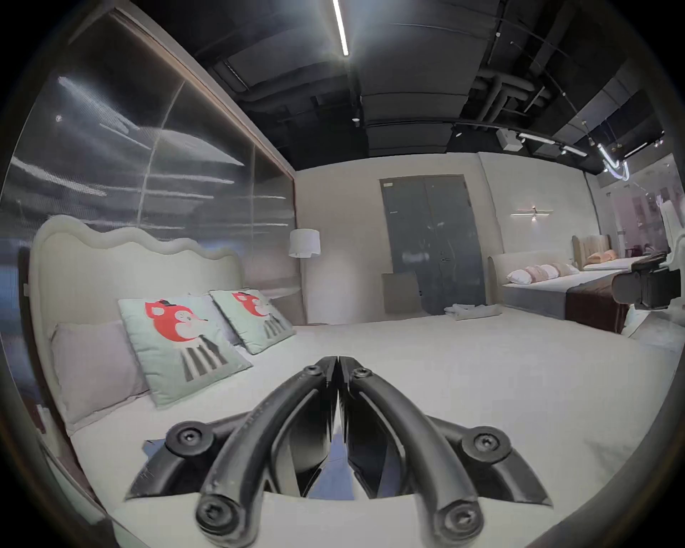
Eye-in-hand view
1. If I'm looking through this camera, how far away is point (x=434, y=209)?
9.2 feet.
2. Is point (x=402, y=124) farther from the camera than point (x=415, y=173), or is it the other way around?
Point (x=415, y=173).
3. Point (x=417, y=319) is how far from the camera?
4.1 feet.
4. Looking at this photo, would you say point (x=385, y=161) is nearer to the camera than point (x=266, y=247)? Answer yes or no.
No.
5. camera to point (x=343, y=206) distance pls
9.9 feet.
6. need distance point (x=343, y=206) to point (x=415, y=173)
4.2 feet.
